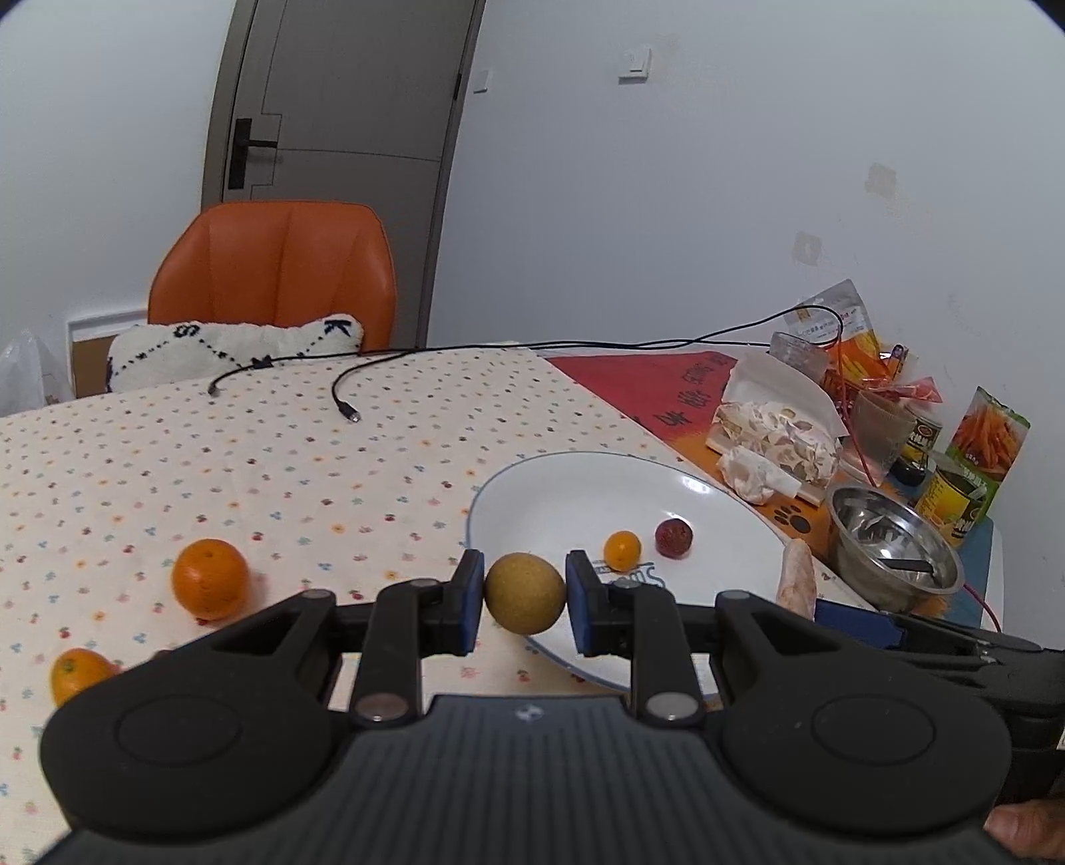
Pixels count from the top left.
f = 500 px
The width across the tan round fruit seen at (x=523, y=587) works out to 0.024 m.
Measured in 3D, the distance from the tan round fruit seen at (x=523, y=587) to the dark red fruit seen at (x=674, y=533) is 0.203 m.
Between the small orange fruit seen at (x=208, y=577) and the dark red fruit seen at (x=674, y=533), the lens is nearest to the small orange fruit.
